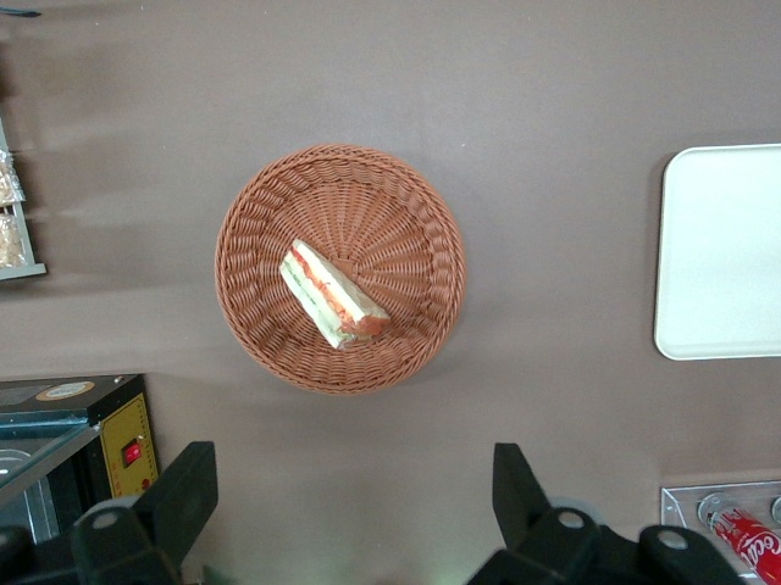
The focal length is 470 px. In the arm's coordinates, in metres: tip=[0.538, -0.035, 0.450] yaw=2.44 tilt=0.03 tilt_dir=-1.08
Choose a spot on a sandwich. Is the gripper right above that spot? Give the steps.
Sandwich: pixel (332, 295)
Spot straight below the gripper: (392, 287)
Error right in the image ≈ -0.063 m
Error up in the image ≈ 0.003 m
Image right, in the arm's axes = (cos(yaw), sin(yaw)) = (cos(2.44), sin(2.44)) = (-0.764, 0.645)
Image up, in the arm's axes = (-sin(yaw), cos(yaw)) = (-0.645, -0.764)
Move = error right · image right + error up · image up = -0.063 · (-0.764, 0.645) + 0.003 · (-0.645, -0.764) = (0.046, -0.043) m
New position = tip + move = (0.538, -0.035) + (0.046, -0.043) = (0.584, -0.078) m
Distance to move = √(0.046² + (-0.043)²) = 0.063 m
Lined up (within 0.02 m)? 0.063 ≥ 0.02, so no
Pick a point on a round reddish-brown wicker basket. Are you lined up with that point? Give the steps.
Round reddish-brown wicker basket: pixel (415, 195)
Spot straight below the gripper: (392, 287)
Error right in the image ≈ 0.027 m
Error up in the image ≈ 0.111 m
Image right, in the arm's axes = (cos(yaw), sin(yaw)) = (cos(2.44), sin(2.44)) = (-0.764, 0.645)
Image up, in the arm's axes = (-sin(yaw), cos(yaw)) = (-0.645, -0.764)
Move = error right · image right + error up · image up = 0.027 · (-0.764, 0.645) + 0.111 · (-0.645, -0.764) = (-0.092, -0.067) m
New position = tip + move = (0.538, -0.035) + (-0.092, -0.067) = (0.446, -0.102) m
Distance to move = √((-0.092)² + (-0.067)²) = 0.114 m
Lined up (within 0.02 m)? 0.114 ≥ 0.02, so no
